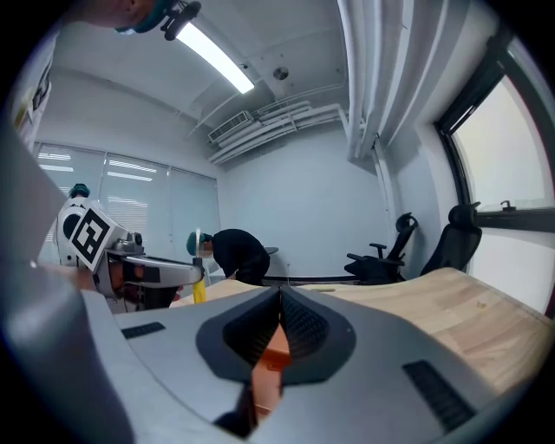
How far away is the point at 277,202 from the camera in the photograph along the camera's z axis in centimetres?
233.3

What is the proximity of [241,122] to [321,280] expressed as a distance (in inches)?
115.30

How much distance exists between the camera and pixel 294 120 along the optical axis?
5.804 feet

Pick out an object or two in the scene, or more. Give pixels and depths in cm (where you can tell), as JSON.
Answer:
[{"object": "worktop", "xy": [424, 303]}, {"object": "screwdriver", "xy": [199, 293], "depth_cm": 16.1}, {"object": "orange box", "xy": [276, 354]}]

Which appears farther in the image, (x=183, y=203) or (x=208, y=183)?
(x=208, y=183)

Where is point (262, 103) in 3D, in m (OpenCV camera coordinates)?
(-0.323, -2.192, 1.934)

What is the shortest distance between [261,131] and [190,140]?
1.514 meters

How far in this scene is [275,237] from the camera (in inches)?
92.81

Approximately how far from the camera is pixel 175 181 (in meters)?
1.890

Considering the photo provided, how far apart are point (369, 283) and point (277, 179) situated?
209.4 centimetres

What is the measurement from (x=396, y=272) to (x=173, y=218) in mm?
2995

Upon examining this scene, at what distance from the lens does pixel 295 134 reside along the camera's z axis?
7.263 feet

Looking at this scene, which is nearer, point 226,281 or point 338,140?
point 226,281

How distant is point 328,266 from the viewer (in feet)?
6.599

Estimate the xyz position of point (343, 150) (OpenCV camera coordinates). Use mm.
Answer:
(1058, -1179, 1885)

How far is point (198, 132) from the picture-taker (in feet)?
7.363

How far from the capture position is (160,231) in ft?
5.304
